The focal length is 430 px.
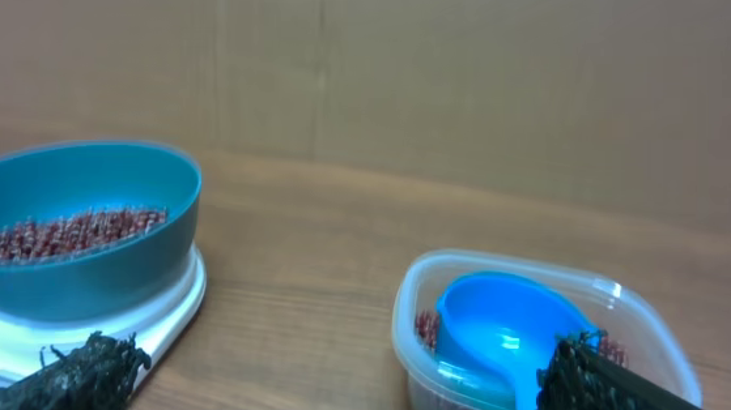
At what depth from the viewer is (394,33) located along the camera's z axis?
0.51m

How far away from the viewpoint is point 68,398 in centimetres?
7.0

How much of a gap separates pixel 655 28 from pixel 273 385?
1.697ft

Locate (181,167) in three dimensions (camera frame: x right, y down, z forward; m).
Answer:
(-0.144, -0.029, 0.324)

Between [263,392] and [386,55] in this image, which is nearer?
[263,392]

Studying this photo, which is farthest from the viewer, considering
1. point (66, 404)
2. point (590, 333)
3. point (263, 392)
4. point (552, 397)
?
point (263, 392)

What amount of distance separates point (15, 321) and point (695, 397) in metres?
0.37

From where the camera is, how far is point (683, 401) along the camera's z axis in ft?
0.23

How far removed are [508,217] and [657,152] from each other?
0.20 metres

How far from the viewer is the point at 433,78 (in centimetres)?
52.8

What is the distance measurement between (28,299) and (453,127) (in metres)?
0.47

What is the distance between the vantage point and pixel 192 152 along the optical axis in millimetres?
593

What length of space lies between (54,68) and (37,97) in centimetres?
6.7

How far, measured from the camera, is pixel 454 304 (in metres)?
0.28

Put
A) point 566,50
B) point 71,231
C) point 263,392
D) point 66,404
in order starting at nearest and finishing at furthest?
point 66,404
point 263,392
point 71,231
point 566,50

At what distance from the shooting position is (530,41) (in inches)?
19.30

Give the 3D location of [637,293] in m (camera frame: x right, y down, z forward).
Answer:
(0.255, 0.083, 0.408)

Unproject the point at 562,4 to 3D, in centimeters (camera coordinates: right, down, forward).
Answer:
(21.4, -21.8, 46.9)

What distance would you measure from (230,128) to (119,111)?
0.600 feet

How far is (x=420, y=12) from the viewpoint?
0.50m

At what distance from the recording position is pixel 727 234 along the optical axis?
1.739 feet

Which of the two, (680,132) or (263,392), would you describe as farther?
(680,132)

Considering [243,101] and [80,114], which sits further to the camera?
[80,114]
